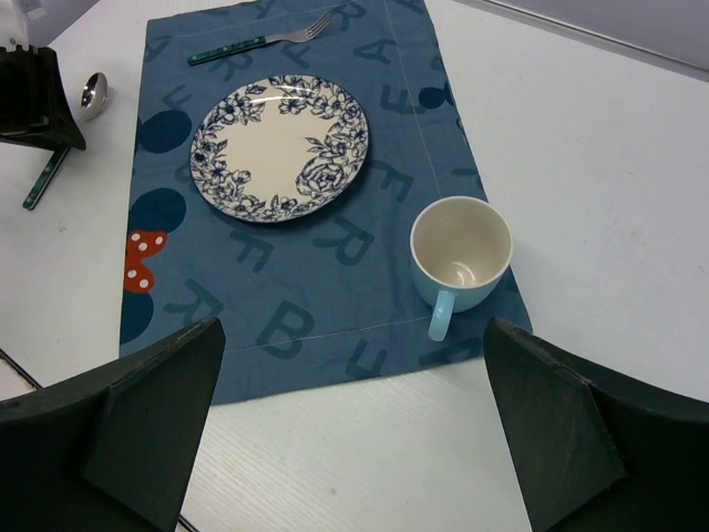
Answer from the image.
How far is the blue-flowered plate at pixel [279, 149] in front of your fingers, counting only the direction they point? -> 36.7 centimetres.
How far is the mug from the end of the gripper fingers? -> 27.8 centimetres.
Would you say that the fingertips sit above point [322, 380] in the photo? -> Yes.
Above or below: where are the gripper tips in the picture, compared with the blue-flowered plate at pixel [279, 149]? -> Below.
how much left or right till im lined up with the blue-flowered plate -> 8.8 centimetres left.
